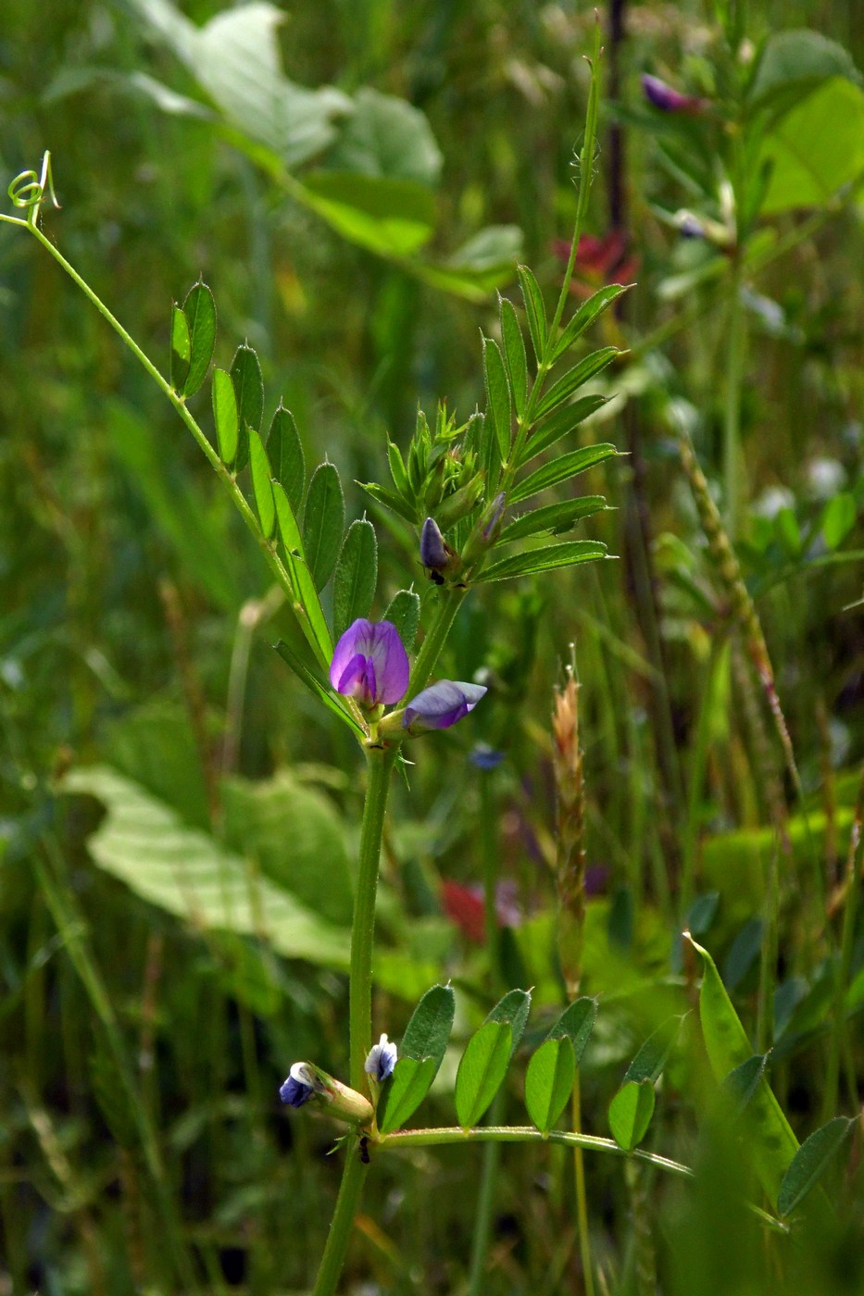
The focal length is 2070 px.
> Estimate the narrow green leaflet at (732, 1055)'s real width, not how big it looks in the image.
0.3 inches.
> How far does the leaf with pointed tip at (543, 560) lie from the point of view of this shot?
15.0 inches.
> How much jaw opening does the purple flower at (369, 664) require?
0.6 inches.
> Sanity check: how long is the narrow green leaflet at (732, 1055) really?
2.1 inches.
